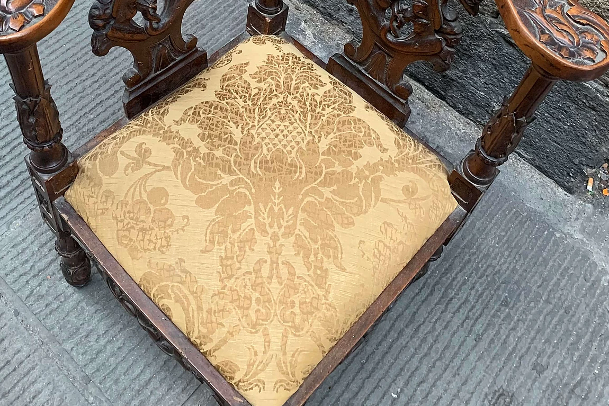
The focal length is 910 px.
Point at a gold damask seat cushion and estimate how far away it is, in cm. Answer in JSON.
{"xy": [263, 211], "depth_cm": 128.6}
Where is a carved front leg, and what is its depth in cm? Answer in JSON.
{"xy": [46, 155], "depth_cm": 126.4}
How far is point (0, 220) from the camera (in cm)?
166.9
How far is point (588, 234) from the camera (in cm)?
175.2
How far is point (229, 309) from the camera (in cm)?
122.6
